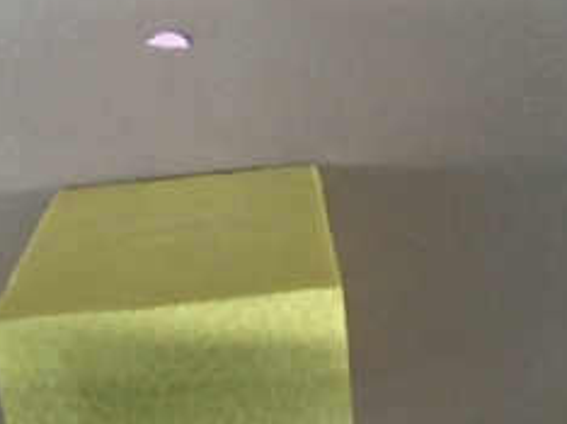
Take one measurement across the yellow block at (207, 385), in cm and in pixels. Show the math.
Actual size ≈ 5.9 cm
Edges: (2, 406), (347, 371)
Apparent size = sqrt((347 - 2)^2 + (406 - 371)^2) = 347 px
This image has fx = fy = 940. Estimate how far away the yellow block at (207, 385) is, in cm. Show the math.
Distance = focal length * actual size / apparent size = 940 * 5.9 / 347 = 16.0 cm
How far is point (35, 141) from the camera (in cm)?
21.4
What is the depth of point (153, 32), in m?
0.207
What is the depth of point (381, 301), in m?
0.228
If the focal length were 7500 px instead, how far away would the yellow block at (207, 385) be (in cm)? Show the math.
Distance = focal length * actual size / apparent size = 7500 * 5.9 / 347 = 127.5 cm
